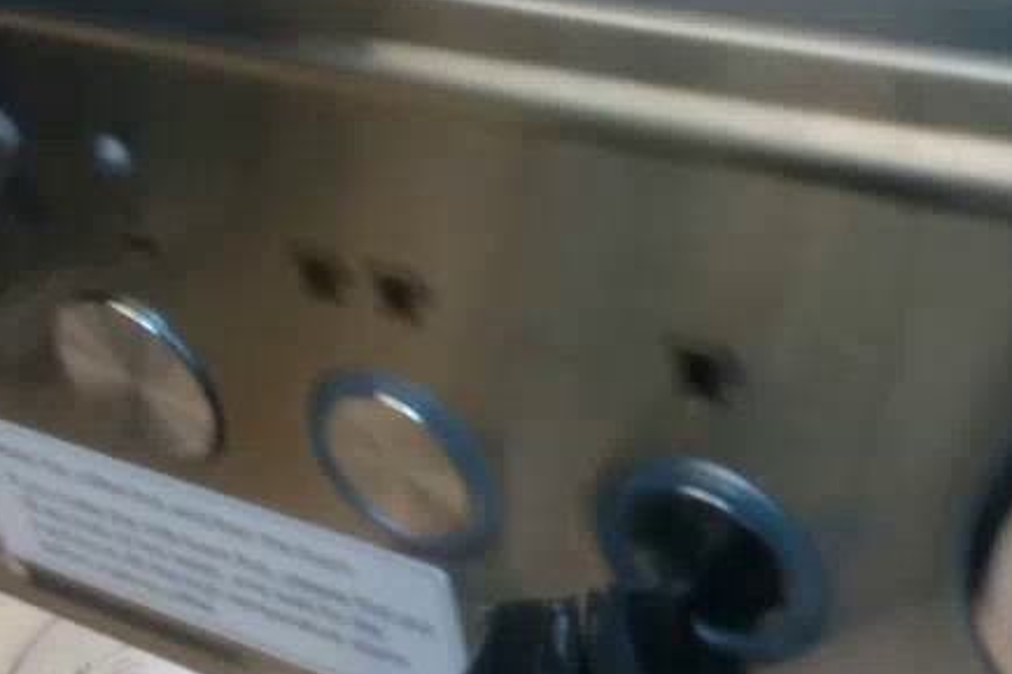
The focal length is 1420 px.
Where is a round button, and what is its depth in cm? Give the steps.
Location: (122, 357)
Edge pixels: (75, 302), (204, 456)
Size in the image = √((204 − 75)² + (456 − 302)²) = 201 px
Actual size ≈ 1.9 cm
Depth = focal length × actual size ÷ size in the image = 1420 × 1.9 ÷ 201 = 13.4 cm
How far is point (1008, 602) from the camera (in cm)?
10.3
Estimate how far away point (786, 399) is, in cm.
10.2
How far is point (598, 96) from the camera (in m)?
0.095
